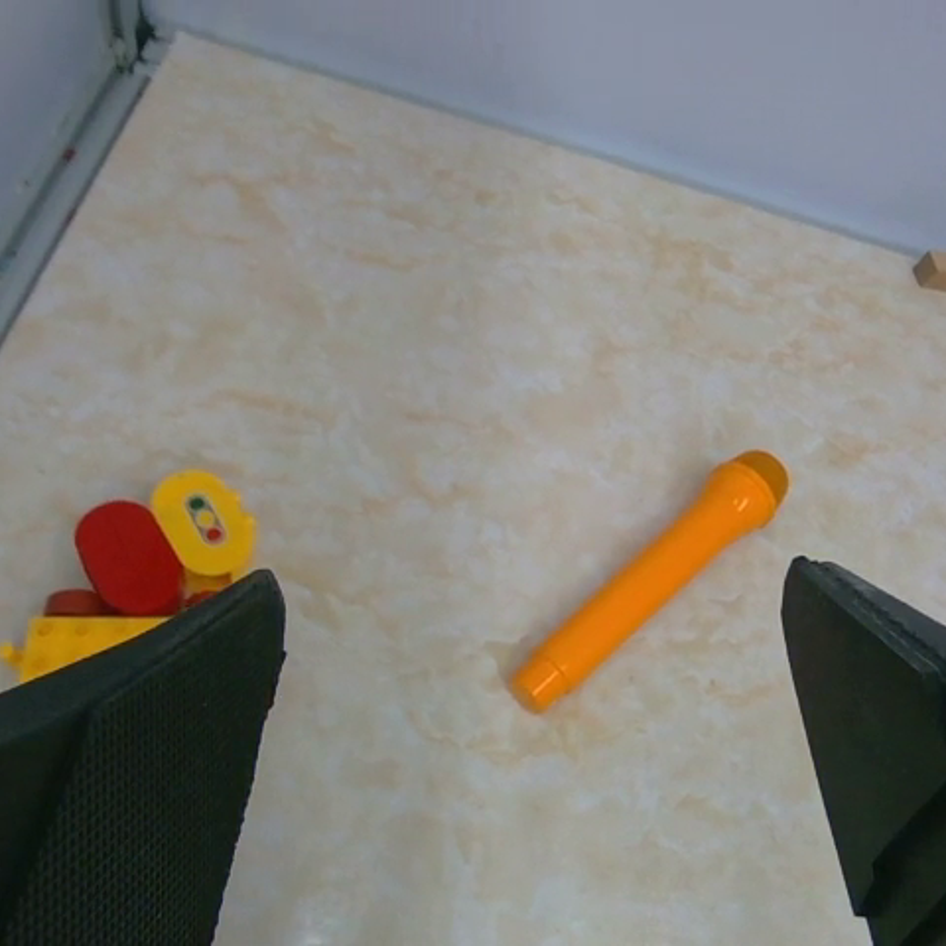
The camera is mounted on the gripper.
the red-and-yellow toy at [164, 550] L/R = left
